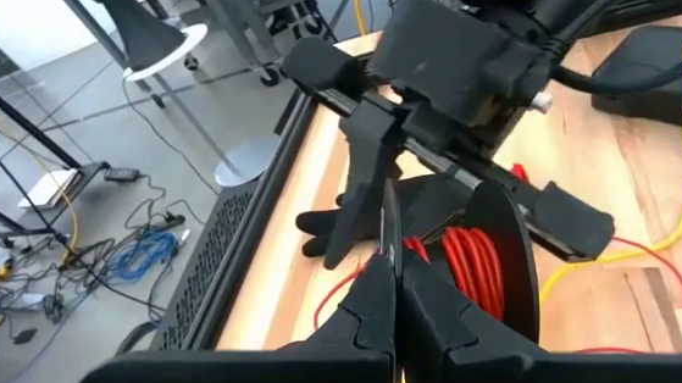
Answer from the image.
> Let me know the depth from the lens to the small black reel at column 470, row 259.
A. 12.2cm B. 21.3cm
A. 12.2cm
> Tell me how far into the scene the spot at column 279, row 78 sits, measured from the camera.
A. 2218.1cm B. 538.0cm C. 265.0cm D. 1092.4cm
C. 265.0cm
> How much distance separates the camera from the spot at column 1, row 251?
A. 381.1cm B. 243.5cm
B. 243.5cm
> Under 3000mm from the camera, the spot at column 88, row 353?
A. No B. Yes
B. Yes
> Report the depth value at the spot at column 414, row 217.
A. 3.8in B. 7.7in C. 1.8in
B. 7.7in
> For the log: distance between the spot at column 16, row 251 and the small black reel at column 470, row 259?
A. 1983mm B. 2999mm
B. 2999mm
